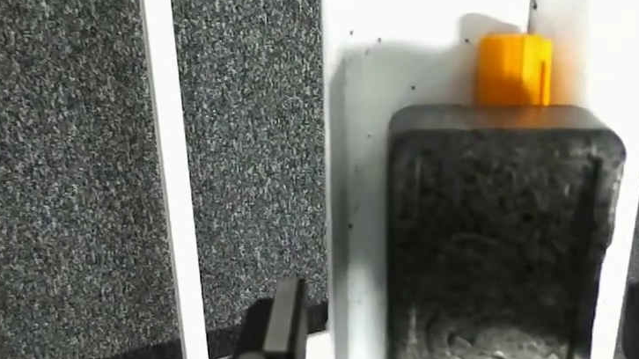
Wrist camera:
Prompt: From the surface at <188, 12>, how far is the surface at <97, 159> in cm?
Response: 24.7 cm

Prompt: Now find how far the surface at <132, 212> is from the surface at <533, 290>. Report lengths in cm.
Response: 84.3 cm

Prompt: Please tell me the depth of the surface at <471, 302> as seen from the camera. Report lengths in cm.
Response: 14.1 cm

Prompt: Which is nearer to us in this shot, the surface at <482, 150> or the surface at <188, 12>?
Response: the surface at <482, 150>

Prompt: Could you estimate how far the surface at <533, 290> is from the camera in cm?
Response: 13.9 cm

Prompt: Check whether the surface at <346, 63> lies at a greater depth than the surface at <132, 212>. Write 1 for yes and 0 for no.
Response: 0

